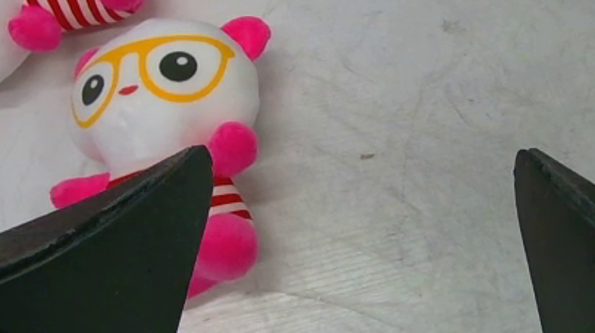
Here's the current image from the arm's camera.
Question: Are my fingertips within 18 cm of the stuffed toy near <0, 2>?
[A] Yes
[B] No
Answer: [B] No

